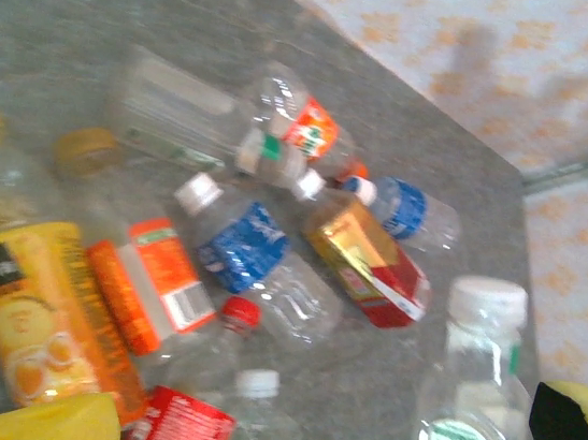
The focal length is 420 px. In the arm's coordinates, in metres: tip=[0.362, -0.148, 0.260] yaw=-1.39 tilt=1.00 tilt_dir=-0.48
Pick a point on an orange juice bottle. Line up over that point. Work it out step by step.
Orange juice bottle: pixel (58, 345)
Going straight down, the gripper lands at: (89, 382)
Error right in the image: about -0.017 m
Error up in the image: about 0.019 m
Image right, in the arm's axes = (cos(yaw), sin(yaw)) = (cos(-1.39), sin(-1.39)) = (0.180, -0.984)
Image up, in the arm's axes = (-sin(yaw), cos(yaw)) = (0.984, 0.180)
Move = error right * image right + error up * image up = -0.017 * (0.180, -0.984) + 0.019 * (0.984, 0.180) = (0.016, 0.020) m
Target = tip + move = (0.362, -0.148) + (0.016, 0.020) = (0.378, -0.128) m
Length of the move = sqrt(0.016^2 + 0.020^2) = 0.026 m
Lined up already (within 0.02 m)? 0.026 >= 0.02, so no
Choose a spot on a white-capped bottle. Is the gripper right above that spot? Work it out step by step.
White-capped bottle: pixel (426, 224)
Going straight down, the gripper lands at: (89, 382)
Error right in the image: about 0.325 m
Error up in the image: about 0.159 m
Image right, in the arm's axes = (cos(yaw), sin(yaw)) = (cos(-1.39), sin(-1.39)) = (0.180, -0.984)
Image up, in the arm's axes = (-sin(yaw), cos(yaw)) = (0.984, 0.180)
Move = error right * image right + error up * image up = 0.325 * (0.180, -0.984) + 0.159 * (0.984, 0.180) = (0.215, -0.291) m
Target = tip + move = (0.362, -0.148) + (0.215, -0.291) = (0.577, -0.439) m
Length of the move = sqrt(0.215^2 + (-0.291)^2) = 0.362 m
Lined up (within 0.02 m)? 0.362 >= 0.02, so no
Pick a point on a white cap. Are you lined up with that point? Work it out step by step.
White cap: pixel (254, 382)
Going straight down, the gripper lands at: (89, 382)
Error right in the image: about 0.119 m
Error up in the image: about -0.004 m
Image right, in the arm's axes = (cos(yaw), sin(yaw)) = (cos(-1.39), sin(-1.39)) = (0.180, -0.984)
Image up, in the arm's axes = (-sin(yaw), cos(yaw)) = (0.984, 0.180)
Move = error right * image right + error up * image up = 0.119 * (0.180, -0.984) + (-0.004) * (0.984, 0.180) = (0.017, -0.118) m
Target = tip + move = (0.362, -0.148) + (0.017, -0.118) = (0.379, -0.266) m
Length of the move = sqrt(0.017^2 + (-0.118)^2) = 0.119 m
Lined up (within 0.02 m)? 0.119 >= 0.02, so no
